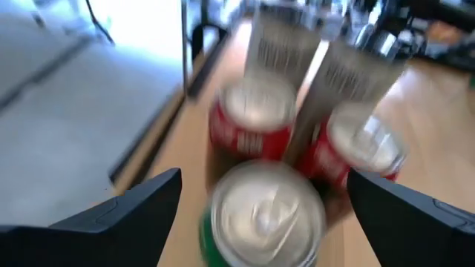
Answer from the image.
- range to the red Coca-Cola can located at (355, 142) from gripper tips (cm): 8
